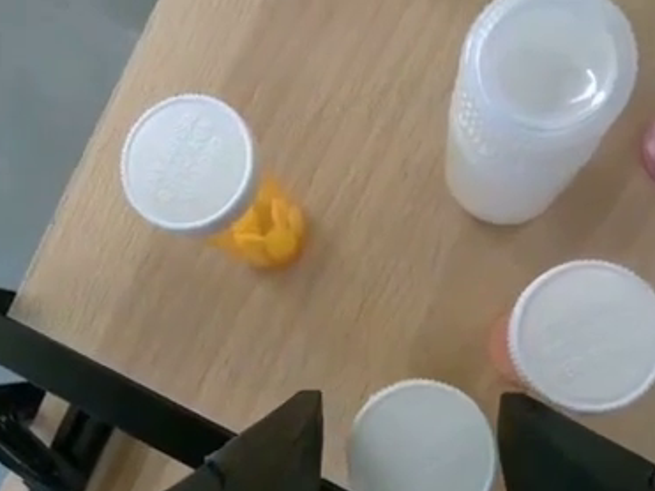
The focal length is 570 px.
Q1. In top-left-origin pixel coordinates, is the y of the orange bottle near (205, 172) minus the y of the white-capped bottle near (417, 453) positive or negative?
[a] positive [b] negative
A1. b

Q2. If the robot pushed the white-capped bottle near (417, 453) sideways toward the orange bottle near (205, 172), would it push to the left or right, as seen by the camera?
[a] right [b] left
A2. b

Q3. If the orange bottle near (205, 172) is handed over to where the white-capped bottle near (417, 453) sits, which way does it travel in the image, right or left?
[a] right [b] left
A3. a

